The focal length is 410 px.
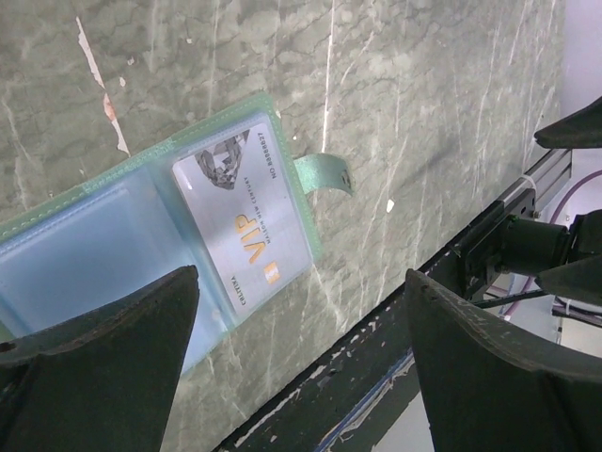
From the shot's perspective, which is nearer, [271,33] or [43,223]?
[43,223]

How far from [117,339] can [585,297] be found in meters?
0.237

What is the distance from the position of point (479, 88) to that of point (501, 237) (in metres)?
0.165

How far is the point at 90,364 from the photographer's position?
0.263ft

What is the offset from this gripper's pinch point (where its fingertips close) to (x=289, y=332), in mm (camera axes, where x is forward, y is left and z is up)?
(105, 7, -48)

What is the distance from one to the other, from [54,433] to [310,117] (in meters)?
0.200

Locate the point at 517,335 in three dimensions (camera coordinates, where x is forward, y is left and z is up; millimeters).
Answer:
(84, -46, -23)

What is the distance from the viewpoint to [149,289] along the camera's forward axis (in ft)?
0.386

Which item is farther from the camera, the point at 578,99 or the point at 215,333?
the point at 578,99

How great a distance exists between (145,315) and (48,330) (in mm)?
21

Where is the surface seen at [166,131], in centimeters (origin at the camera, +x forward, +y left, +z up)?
(18.1, 5.9, 4.2)

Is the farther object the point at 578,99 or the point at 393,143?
the point at 578,99

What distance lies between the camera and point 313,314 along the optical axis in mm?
267

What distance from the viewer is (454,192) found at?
1.237 ft

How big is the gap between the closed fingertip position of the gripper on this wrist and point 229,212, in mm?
65

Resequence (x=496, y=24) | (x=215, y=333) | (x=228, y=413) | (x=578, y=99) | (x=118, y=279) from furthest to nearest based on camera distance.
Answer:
1. (x=578, y=99)
2. (x=496, y=24)
3. (x=228, y=413)
4. (x=215, y=333)
5. (x=118, y=279)

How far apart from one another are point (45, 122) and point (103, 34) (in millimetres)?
41

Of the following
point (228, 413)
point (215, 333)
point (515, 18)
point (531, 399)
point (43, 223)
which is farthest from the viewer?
point (515, 18)

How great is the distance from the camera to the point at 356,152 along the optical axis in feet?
0.887

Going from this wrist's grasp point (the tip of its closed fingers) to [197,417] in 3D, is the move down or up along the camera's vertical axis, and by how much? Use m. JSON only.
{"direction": "down", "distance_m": 0.084}

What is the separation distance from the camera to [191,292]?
142 mm

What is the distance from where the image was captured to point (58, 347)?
78 millimetres

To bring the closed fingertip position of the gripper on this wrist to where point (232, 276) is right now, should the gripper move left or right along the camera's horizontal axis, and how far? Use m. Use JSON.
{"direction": "left", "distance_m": 0.034}

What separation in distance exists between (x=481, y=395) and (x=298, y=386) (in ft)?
0.678

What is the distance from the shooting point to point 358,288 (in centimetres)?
29.8

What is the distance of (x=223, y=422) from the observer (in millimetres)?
229

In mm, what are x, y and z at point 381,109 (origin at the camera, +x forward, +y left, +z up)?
(281, -56, 81)
